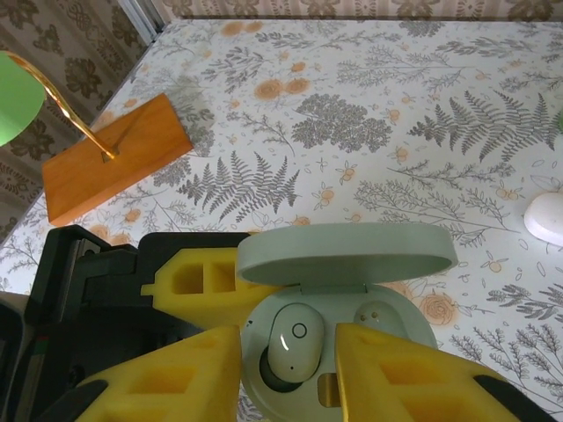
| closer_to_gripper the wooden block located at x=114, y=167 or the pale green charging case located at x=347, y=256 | pale green charging case |
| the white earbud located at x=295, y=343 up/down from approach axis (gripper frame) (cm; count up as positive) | -0.1 |
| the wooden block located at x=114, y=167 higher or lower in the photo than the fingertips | higher |
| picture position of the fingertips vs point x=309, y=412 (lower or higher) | higher |
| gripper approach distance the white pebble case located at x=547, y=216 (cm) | 18.7 |
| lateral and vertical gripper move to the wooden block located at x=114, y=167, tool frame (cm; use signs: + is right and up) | -22.8, -7.1 |
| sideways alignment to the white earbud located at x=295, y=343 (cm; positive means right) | 0.2 |
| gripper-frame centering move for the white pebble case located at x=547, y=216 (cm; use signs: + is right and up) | 22.3, -5.4 |
